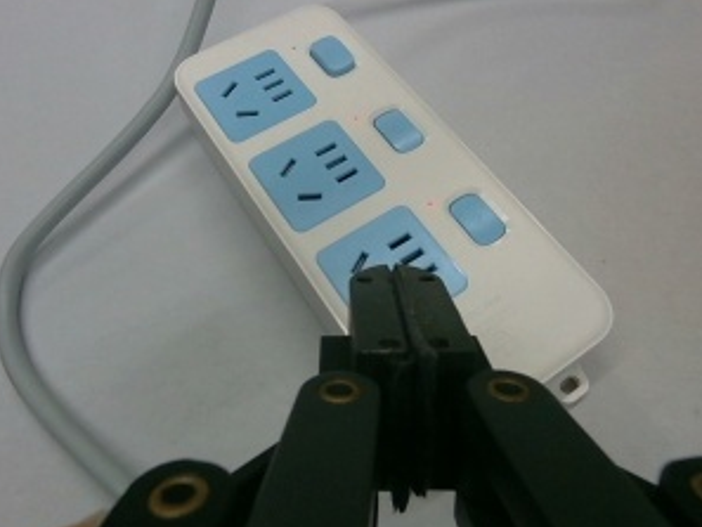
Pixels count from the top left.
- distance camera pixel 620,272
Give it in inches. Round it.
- 7 in
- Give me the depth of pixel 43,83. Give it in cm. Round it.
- 23 cm
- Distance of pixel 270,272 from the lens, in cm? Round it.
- 19 cm
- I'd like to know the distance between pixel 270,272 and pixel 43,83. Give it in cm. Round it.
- 14 cm
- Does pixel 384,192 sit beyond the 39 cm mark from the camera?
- no
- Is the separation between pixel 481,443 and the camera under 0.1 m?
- yes
